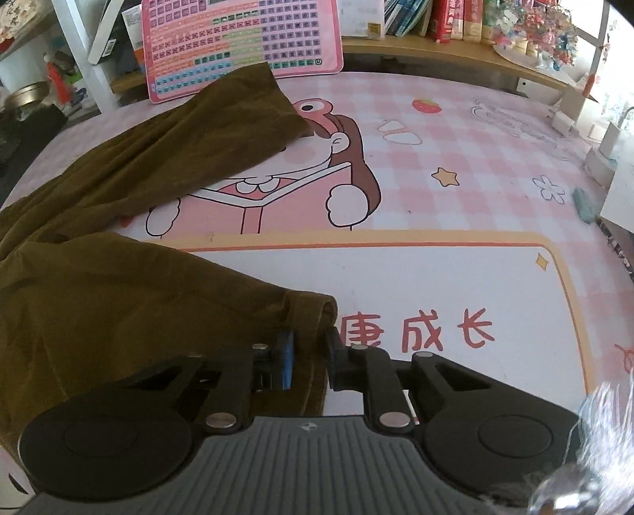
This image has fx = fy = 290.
> The spot at (149,384) further away than the spot at (538,242)? Reply YES or NO.
NO.
> Is the spot at (493,281) or the spot at (137,224) the nearer one?
The spot at (493,281).
> Who's closer to the camera, the spot at (149,290) or the spot at (443,104)?
The spot at (149,290).
> Quick one: depth of the spot at (167,31), in metres? A rough figure will do.
Approximately 0.32 m.
